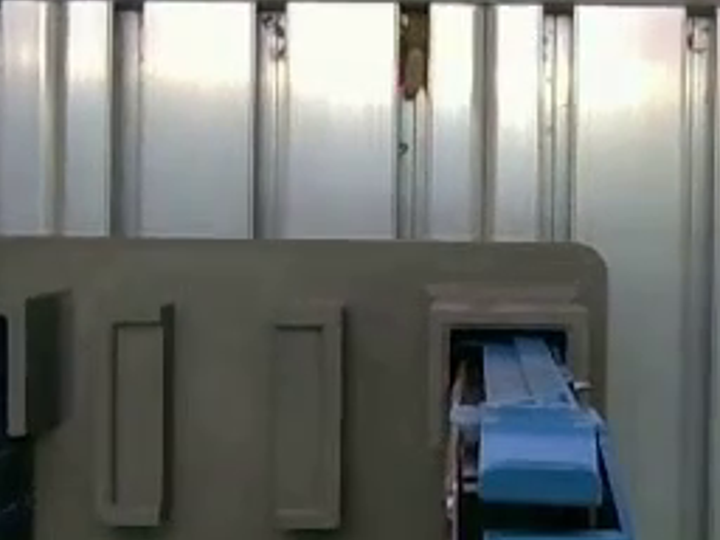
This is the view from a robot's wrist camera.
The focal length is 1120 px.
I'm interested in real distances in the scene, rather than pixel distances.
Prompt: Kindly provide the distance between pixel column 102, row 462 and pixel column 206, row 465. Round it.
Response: 3 cm

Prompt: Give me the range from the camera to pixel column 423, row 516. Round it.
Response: 31 cm

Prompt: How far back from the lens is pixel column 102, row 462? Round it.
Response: 31 cm

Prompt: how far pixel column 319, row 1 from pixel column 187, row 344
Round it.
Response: 10 cm

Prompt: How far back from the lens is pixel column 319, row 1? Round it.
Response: 31 cm

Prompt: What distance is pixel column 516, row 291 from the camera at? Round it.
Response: 30 cm

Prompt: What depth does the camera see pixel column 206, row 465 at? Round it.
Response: 31 cm

